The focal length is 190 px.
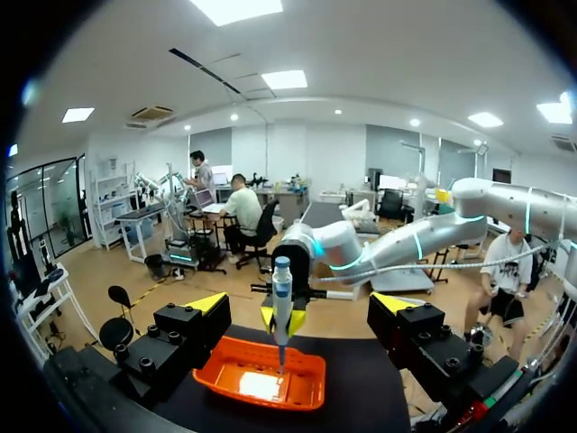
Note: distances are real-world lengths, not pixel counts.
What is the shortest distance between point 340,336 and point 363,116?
14.263 ft

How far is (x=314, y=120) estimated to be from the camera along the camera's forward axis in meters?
4.443

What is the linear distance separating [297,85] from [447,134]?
4123 millimetres

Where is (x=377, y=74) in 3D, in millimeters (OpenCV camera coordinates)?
(1081, -2044, 1822)

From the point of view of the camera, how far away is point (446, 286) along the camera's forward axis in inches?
71.37

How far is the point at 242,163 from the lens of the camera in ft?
16.630

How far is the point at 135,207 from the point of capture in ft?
11.492

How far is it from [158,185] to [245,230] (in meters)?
1.384

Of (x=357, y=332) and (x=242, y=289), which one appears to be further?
(x=242, y=289)

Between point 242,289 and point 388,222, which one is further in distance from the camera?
point 388,222

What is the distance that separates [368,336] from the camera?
1.338 metres

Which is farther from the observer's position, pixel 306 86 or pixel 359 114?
pixel 359 114

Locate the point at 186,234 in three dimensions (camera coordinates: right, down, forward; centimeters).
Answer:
(-160.9, 14.1, 244.0)

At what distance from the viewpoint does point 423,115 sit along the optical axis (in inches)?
105.65

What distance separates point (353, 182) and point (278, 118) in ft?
8.528

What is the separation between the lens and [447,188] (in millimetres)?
4269

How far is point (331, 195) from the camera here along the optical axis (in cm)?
346.9
